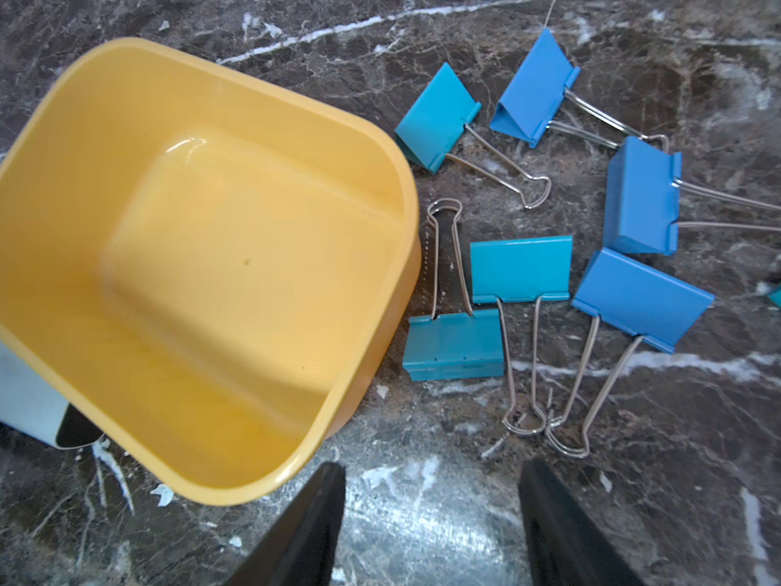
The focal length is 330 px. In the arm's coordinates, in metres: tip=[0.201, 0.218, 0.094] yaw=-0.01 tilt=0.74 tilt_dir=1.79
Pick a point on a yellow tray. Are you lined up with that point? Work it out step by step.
Yellow tray: at (191, 253)
Going straight down, the gripper lands at: (461, 438)
Error right in the image ~ -0.187 m
Error up in the image ~ 0.109 m
Image right, in the arm's axes = (cos(yaw), sin(yaw)) = (cos(-0.01), sin(-0.01)) = (1.000, -0.010)
Image up, in the arm's axes = (-sin(yaw), cos(yaw)) = (0.010, 1.000)
Move = error right * image right + error up * image up = -0.187 * (1.000, -0.010) + 0.109 * (0.010, 1.000) = (-0.186, 0.111) m
New position = tip + move = (0.201, 0.218) + (-0.186, 0.111) = (0.015, 0.329) m
Distance to move = sqrt((-0.186)**2 + 0.111**2) = 0.217 m
Lined up (within 0.02 m)? 0.217 >= 0.02, so no
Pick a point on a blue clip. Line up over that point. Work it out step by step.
Blue clip: at (647, 184)
Going straight down, the gripper lands at: (461, 438)
Error right in the image ~ 0.099 m
Error up in the image ~ 0.117 m
Image right, in the arm's axes = (cos(yaw), sin(yaw)) = (cos(-0.01), sin(-0.01)) = (1.000, -0.010)
Image up, in the arm's axes = (-sin(yaw), cos(yaw)) = (0.010, 1.000)
Move = error right * image right + error up * image up = 0.099 * (1.000, -0.010) + 0.117 * (0.010, 1.000) = (0.100, 0.116) m
New position = tip + move = (0.201, 0.218) + (0.100, 0.116) = (0.301, 0.334) m
Distance to move = sqrt(0.100**2 + 0.116**2) = 0.153 m
Lined up to begin with (within 0.02 m)? 0.153 >= 0.02, so no
